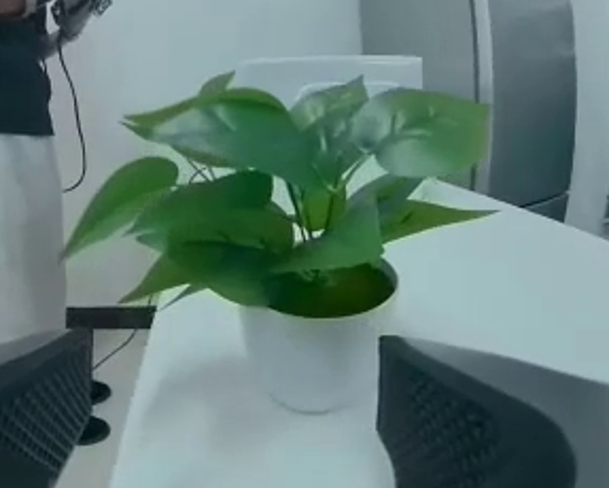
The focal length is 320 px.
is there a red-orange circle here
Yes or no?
no

Roughly how far is the spot at pixel (272, 455) from the spot at pixel (344, 281) in the actual scene? No need to be exact. Answer in a sentence.
The estimated distance from the spot at pixel (344, 281) to the spot at pixel (272, 455) is 11 centimetres.

Guess how far the spot at pixel (450, 58) is from the lens. No need to be exact. Answer in a sentence.
The distance from the camera to the spot at pixel (450, 58) comes out to 76 centimetres.

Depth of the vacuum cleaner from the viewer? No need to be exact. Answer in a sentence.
I can't find the vacuum cleaner in this picture.

